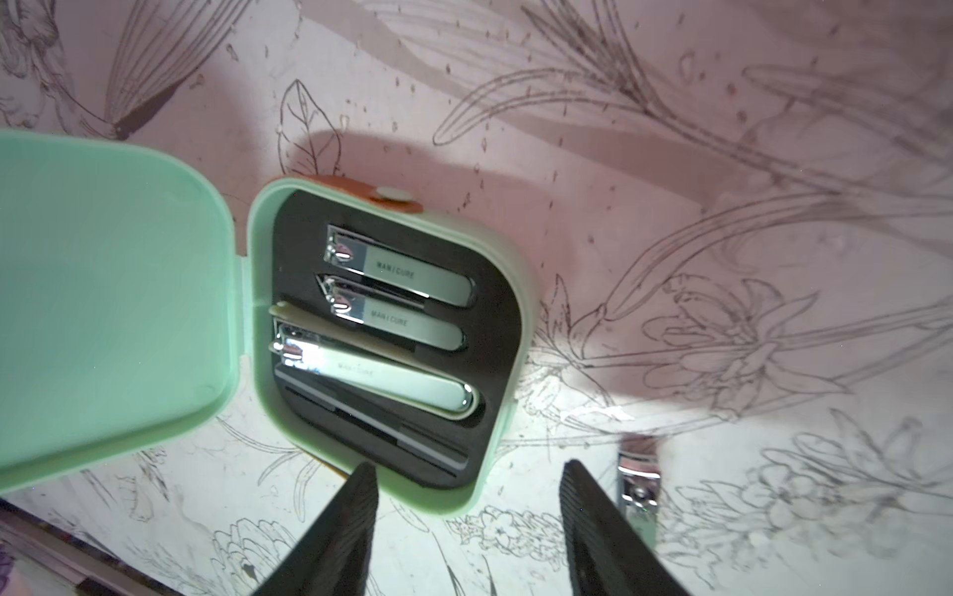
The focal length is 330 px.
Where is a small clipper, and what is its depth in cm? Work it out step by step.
Location: (355, 253)
Edge pixels: (327, 243), (472, 294)
Apparent size = √((472 − 327)² + (294 − 243)²) = 154 px
Real size ≈ 5.5 cm
Distance from the camera = focal length × real size ÷ apparent size = 330 × 5.5 ÷ 154 = 11.8 cm
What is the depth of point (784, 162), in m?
0.082
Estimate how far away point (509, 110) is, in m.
0.099
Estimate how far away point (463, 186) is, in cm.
11.0
